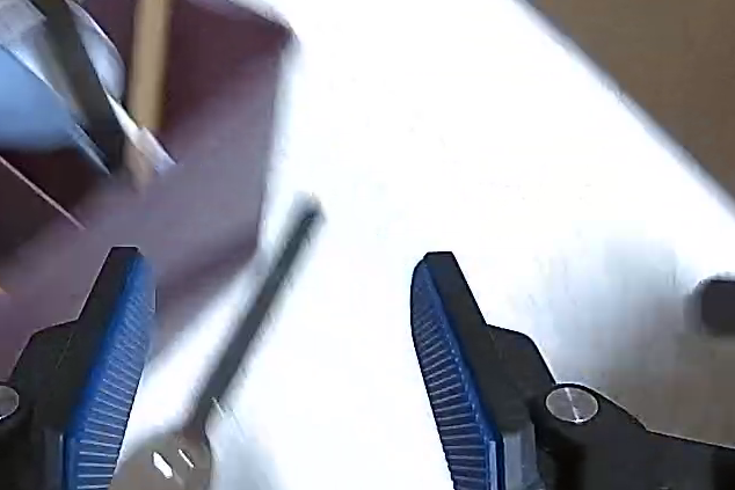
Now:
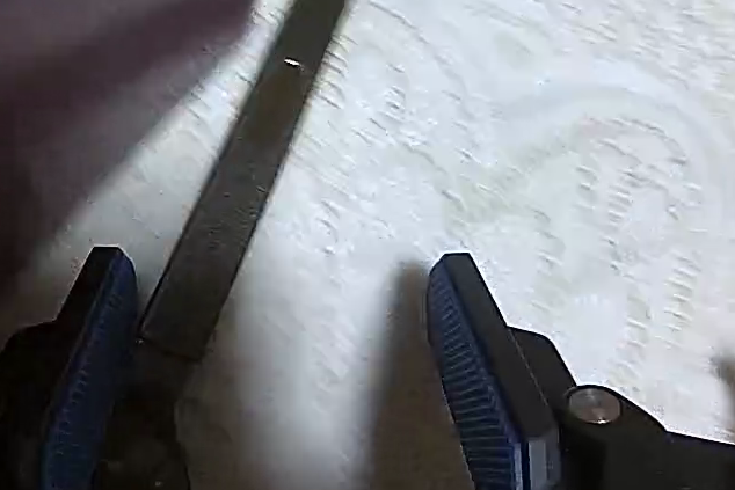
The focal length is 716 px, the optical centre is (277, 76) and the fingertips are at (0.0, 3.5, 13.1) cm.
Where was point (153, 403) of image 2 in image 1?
[184, 442]
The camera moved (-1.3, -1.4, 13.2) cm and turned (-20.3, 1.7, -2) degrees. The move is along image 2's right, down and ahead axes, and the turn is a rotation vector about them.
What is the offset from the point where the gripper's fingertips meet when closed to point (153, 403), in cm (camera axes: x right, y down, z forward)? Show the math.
Same point in image 1: (184, 442)
Lens distortion: too large to triangulate
Depth ≈ 11.5 cm
Right of the camera ≈ -2.2 cm
Down from the camera ≈ 5.8 cm
From the fingertips = (right, down, depth) - fingertips = (-2.2, 5.8, 11.5) - (0.0, 3.5, 13.1) = (-2.2, 2.3, -1.6) cm
Between the fingers? no
